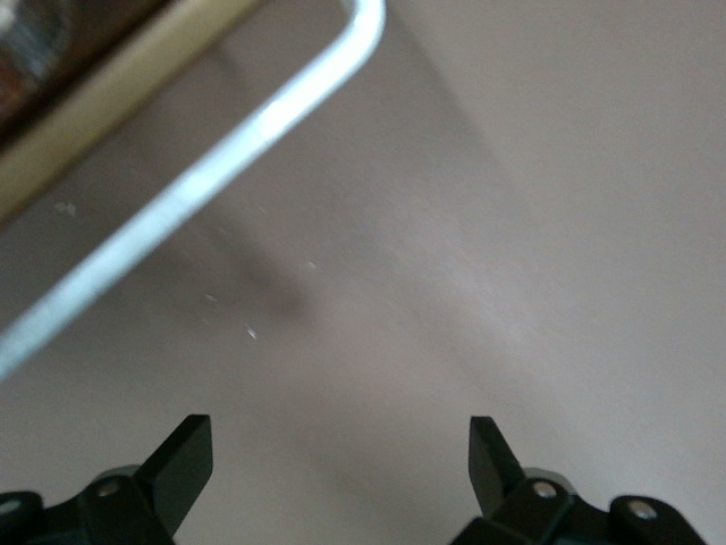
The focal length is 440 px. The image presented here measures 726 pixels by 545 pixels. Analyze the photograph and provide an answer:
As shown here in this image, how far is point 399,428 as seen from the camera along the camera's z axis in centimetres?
29.2

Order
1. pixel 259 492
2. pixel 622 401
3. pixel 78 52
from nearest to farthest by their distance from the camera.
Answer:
pixel 78 52 → pixel 259 492 → pixel 622 401

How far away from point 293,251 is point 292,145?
0.199ft

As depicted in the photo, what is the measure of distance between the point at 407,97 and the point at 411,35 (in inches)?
1.37

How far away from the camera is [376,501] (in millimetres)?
296

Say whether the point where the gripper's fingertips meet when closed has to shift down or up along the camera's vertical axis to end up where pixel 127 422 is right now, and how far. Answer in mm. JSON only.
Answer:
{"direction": "down", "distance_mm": 23}

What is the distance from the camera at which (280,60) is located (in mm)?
244

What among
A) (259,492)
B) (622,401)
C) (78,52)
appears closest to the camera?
(78,52)

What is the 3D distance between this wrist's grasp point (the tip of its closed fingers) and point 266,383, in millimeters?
116

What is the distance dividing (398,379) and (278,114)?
0.18m

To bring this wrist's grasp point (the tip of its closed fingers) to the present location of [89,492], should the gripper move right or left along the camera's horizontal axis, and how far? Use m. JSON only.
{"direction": "left", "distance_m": 0.058}

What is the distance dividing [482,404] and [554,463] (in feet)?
0.26

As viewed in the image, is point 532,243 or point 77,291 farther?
point 532,243

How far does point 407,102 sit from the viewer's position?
0.860 feet

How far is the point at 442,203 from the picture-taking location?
276 millimetres

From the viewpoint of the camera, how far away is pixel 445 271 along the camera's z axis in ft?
0.93

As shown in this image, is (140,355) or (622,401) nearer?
(140,355)

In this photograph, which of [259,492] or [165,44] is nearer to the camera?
[165,44]

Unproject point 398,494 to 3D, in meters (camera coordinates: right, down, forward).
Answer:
(0.022, 0.148, 0.298)

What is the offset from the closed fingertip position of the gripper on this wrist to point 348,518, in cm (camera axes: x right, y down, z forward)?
(-0.2, 9.9, 12.9)

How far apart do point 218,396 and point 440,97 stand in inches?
8.87

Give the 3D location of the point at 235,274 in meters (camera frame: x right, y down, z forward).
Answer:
(-0.076, -0.002, 0.256)

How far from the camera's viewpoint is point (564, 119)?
285mm

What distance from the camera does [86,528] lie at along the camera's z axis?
95mm

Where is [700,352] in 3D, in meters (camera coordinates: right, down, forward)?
(0.257, 0.058, 0.336)

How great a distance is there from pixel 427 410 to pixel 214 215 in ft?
0.60

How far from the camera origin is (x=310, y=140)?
0.832 feet
